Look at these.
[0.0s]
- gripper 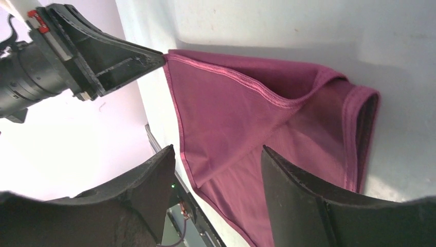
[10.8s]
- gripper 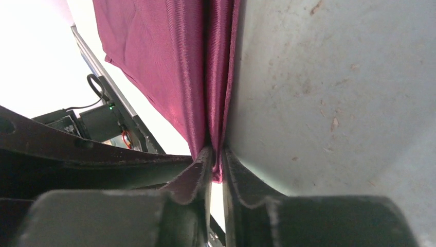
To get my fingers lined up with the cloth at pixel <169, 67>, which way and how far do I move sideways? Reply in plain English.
The horizontal offset in the image from the tool tip to the cloth at pixel <169, 67> is 1.4 inches left.
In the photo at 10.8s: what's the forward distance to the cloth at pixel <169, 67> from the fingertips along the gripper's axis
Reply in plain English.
The forward offset of the cloth at pixel <169, 67> from the gripper's fingertips along the gripper's axis is 2.2 inches.
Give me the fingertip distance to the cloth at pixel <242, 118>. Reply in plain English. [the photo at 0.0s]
The Euclidean distance from the gripper fingertips to the cloth at pixel <242, 118> is 2.2 inches.
